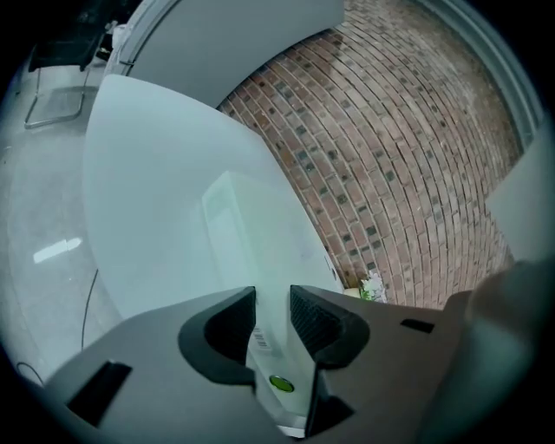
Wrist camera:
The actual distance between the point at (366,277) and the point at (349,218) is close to 33.8cm.
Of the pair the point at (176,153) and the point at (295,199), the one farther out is the point at (295,199).
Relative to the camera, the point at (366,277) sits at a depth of 57.6cm.
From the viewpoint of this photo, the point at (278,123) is 54.1cm away.
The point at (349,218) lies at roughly 54.8cm from the camera.
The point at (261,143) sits 52.4cm from the camera.
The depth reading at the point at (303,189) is 59.0cm.
